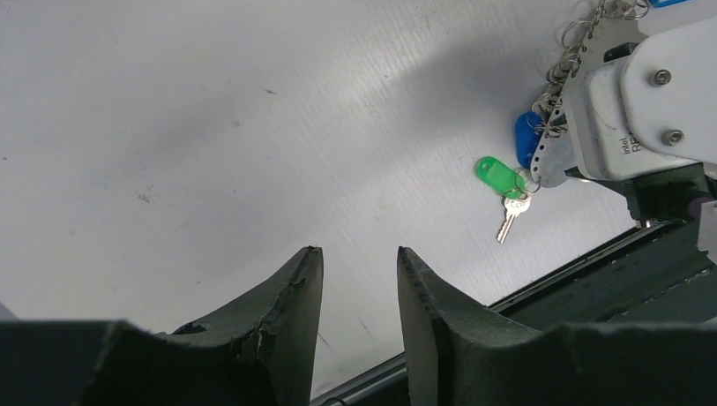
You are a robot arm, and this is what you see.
Tell me how far into the scene the point at 595,204 sits, measured from the camera. Give it in cm. 34 centimeters.
Tell me the distance between the camera and the point at 466,111. Give it in cm. 31 centimeters.
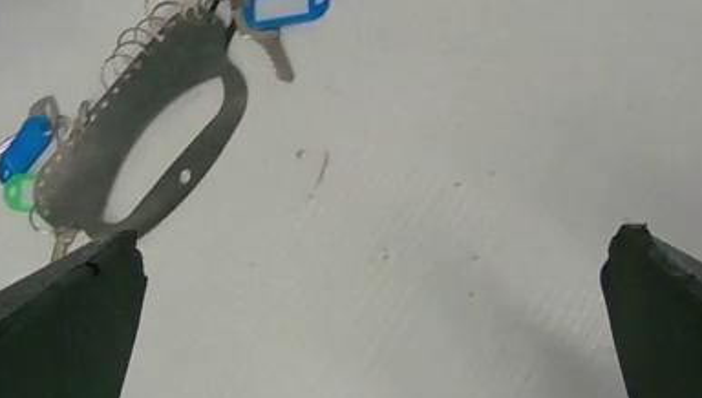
Tell me how far into the scene the point at 505,371 sits, measured from the camera. Give it in cm. 34 centimeters.
Tell me the distance between the camera and the point at 335,327. Give it in cm. 37 centimeters.
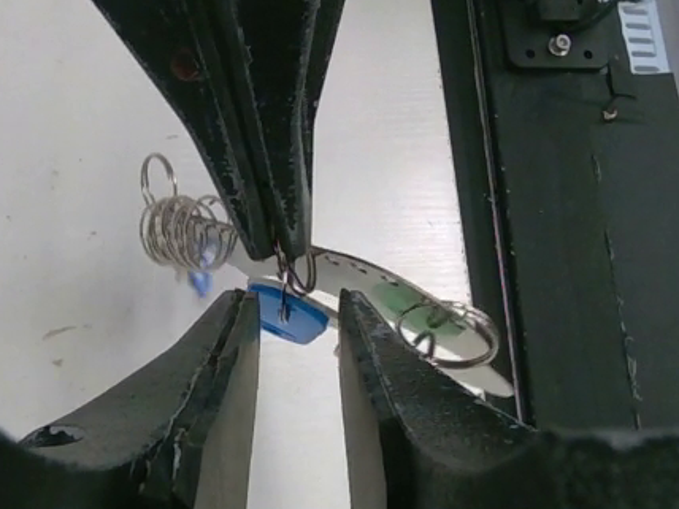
Tell me how far into the scene the point at 427,367 sits, measured from the camera. Give it in cm. 10 centimeters.
Tell me the distance between the camera and the point at 283,452. Give it in cm. 37 centimeters.
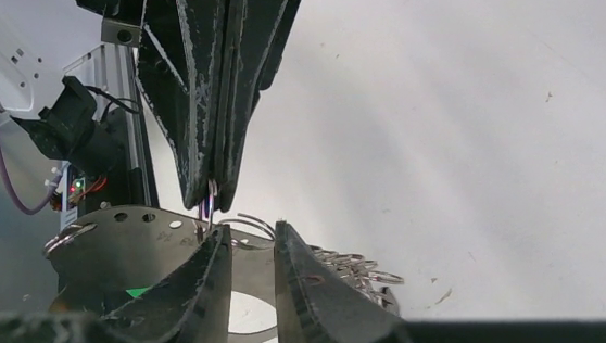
Tell me how far into the scene the point at 315,205 sits, measured from the camera. Give it in cm. 47 centimeters.
Tell me the distance between the camera and the point at 194,80. Give it in cm. 15 centimeters.
